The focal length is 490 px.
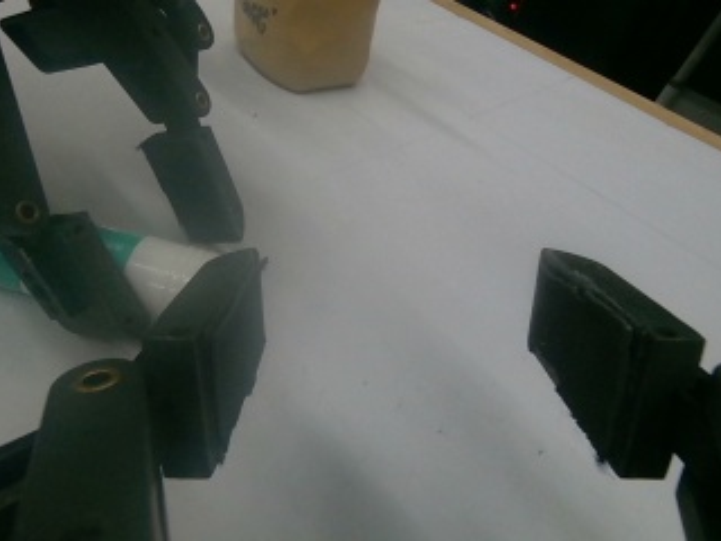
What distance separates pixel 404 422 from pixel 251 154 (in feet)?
0.461

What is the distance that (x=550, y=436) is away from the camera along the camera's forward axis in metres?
0.153

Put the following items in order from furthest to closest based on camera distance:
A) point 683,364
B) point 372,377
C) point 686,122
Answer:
1. point 686,122
2. point 372,377
3. point 683,364

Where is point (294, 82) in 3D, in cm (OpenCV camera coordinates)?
(-3.6, -10.3, 26.7)

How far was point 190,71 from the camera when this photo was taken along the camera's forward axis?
14.7 cm

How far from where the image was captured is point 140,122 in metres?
0.223

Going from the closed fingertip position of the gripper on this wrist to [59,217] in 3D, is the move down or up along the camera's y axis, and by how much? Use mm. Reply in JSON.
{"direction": "up", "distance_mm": 20}

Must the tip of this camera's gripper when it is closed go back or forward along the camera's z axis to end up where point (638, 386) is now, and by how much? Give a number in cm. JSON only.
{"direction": "back", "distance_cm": 4.2}

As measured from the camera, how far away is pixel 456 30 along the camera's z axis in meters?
0.406

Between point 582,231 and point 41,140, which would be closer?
point 41,140

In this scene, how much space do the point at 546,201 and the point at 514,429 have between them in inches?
5.36

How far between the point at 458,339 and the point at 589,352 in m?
0.093

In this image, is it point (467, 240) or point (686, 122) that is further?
point (686, 122)

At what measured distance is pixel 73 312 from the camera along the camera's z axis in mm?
129

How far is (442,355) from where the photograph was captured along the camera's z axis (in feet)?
0.547

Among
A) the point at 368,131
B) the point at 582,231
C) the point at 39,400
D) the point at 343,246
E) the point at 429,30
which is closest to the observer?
the point at 39,400

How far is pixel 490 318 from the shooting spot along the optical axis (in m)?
0.183

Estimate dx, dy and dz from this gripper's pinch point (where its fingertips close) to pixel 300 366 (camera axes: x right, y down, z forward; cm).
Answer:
(-2.7, 2.3, 3.9)

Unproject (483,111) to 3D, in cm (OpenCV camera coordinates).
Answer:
(7.7, -10.0, 30.7)

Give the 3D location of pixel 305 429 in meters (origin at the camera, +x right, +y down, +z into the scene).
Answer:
(-0.016, 0.045, 0.138)

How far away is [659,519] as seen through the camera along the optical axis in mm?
141

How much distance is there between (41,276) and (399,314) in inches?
4.30

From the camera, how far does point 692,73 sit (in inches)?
53.84

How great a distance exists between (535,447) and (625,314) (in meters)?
0.091

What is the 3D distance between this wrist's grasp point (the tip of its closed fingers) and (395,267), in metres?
0.080

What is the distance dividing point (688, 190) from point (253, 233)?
25.9 cm
